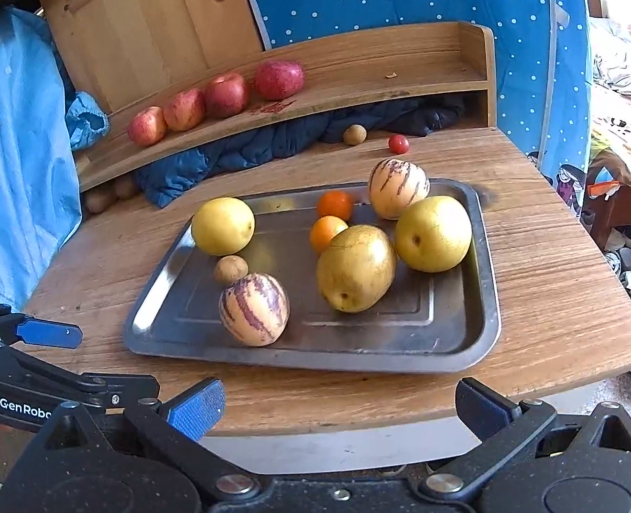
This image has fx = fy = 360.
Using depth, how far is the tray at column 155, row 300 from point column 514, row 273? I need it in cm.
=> 31.1 centimetres
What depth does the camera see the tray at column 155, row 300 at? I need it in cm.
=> 31.4 centimetres
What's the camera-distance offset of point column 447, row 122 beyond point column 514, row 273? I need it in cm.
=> 18.8 centimetres
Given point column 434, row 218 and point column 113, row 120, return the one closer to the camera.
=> point column 434, row 218
